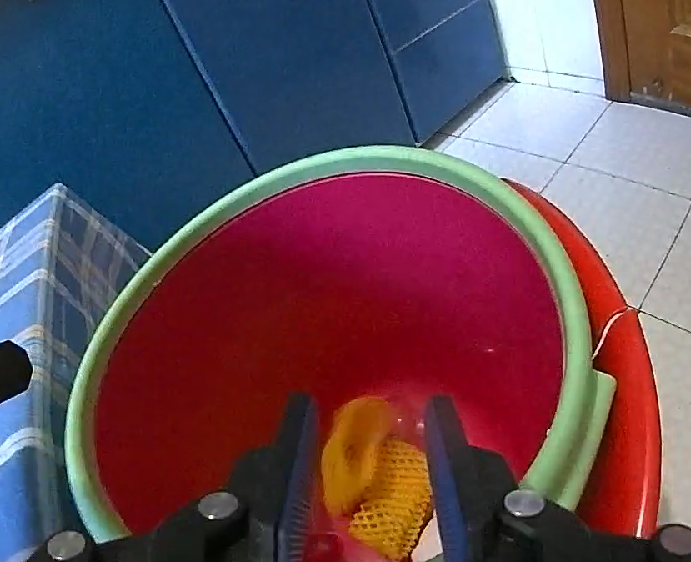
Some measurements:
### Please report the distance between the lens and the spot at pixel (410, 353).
37.1cm

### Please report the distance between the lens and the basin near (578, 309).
18.8cm

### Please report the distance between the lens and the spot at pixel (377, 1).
92.2cm

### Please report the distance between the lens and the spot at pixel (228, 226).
30.4cm

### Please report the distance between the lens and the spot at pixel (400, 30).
98.6cm

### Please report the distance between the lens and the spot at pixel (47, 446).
20.7cm

